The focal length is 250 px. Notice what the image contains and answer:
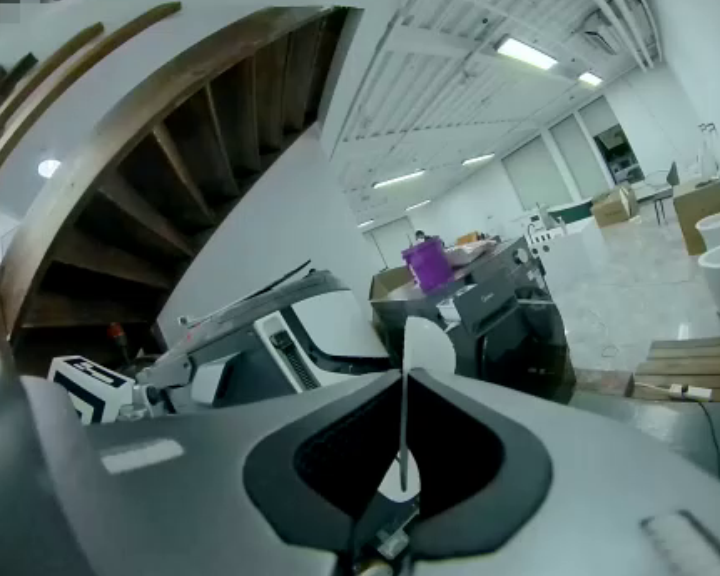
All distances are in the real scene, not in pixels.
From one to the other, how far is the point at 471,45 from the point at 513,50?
392 mm

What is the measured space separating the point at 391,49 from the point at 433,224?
4198 mm

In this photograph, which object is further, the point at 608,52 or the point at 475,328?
the point at 608,52

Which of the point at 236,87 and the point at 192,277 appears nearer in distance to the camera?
the point at 236,87

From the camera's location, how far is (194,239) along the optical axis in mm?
1759

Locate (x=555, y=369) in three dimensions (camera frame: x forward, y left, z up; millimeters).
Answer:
(947, -880, -419)

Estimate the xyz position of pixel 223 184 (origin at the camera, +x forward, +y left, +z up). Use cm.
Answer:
(159.7, 96.9, 67.4)

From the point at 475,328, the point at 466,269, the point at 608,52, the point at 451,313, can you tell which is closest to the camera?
the point at 475,328

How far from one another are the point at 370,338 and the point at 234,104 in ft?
4.473

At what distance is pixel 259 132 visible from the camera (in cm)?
164.5

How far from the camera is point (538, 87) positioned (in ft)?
8.156

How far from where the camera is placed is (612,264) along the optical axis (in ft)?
6.968

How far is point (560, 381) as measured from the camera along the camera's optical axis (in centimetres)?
92.1

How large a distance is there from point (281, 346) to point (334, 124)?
2.158 m

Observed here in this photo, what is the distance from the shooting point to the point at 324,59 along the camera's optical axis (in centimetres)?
141.1

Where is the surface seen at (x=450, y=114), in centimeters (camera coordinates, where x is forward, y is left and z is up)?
(291.1, -121.5, 248.1)

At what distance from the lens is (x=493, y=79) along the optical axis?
2203 mm

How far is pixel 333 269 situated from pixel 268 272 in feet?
1.694

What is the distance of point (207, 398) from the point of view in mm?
575

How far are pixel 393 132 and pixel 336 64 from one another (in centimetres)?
183.1

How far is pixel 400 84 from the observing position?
79.58 inches

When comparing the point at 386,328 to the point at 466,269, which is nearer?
the point at 466,269

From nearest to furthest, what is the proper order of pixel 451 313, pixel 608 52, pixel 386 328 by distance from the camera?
pixel 451 313
pixel 386 328
pixel 608 52
